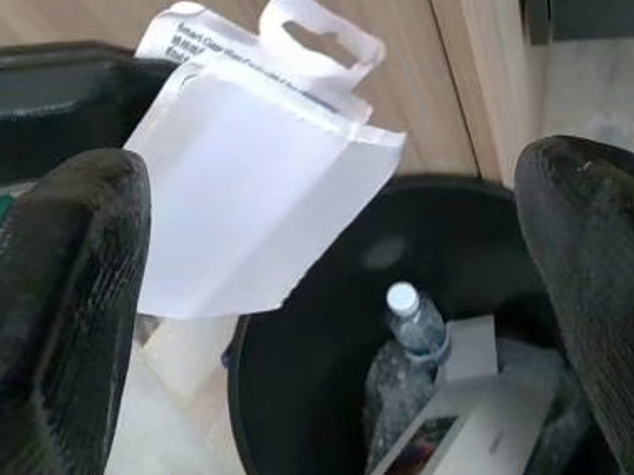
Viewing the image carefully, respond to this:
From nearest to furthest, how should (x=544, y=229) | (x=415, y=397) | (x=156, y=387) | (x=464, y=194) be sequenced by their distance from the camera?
(x=544, y=229)
(x=464, y=194)
(x=415, y=397)
(x=156, y=387)

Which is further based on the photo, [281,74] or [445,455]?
[445,455]

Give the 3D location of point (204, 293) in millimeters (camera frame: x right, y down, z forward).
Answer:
(-36, 17, 214)

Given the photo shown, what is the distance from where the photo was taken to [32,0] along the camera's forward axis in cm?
38.8

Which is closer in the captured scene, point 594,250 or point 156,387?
point 594,250

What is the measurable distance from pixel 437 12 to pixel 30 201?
12.88 inches

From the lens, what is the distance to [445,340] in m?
0.693

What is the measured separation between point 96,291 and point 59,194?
13mm

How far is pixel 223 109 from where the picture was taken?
0.163 m

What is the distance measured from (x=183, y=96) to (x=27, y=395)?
0.109m

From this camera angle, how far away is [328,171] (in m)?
0.195

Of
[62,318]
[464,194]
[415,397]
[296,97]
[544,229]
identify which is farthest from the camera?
[415,397]

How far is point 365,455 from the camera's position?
0.636 meters

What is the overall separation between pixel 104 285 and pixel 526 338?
643 mm

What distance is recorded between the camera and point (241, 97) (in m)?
0.163

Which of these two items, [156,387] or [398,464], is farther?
[156,387]

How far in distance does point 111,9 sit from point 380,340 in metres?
0.427

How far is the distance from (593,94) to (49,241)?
860 mm

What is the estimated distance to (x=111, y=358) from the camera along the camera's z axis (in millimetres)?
75

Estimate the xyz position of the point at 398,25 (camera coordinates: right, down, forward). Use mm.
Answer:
(44, -116, 366)

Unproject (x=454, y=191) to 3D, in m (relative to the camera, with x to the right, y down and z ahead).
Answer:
(0.108, -0.037, 0.543)

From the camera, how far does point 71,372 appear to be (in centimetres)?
6.3

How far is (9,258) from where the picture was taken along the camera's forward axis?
64mm
